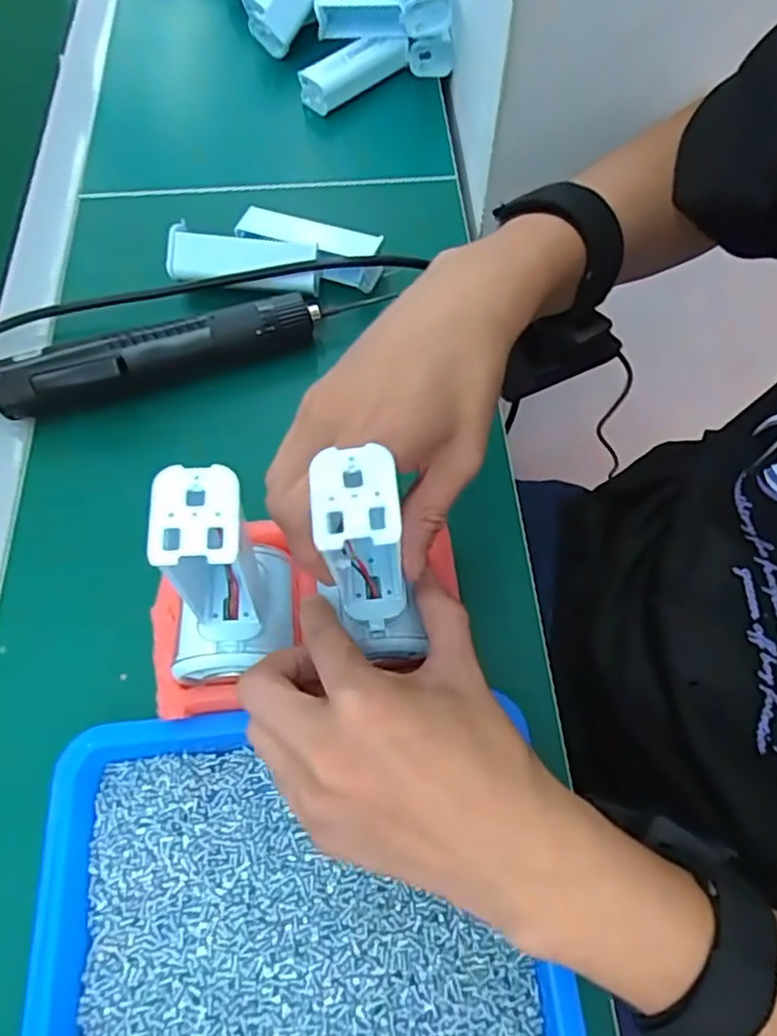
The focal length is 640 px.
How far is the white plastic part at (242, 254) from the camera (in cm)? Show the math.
Edge pixels: (165, 260), (317, 280)
Physical span ≈ 10.2 cm
Apparent span = √((317 − 165)² + (280 − 260)²) = 153 px
Distance = focal length × physical span ÷ apparent span = 640 × 10.2 ÷ 153 = 42.7 cm
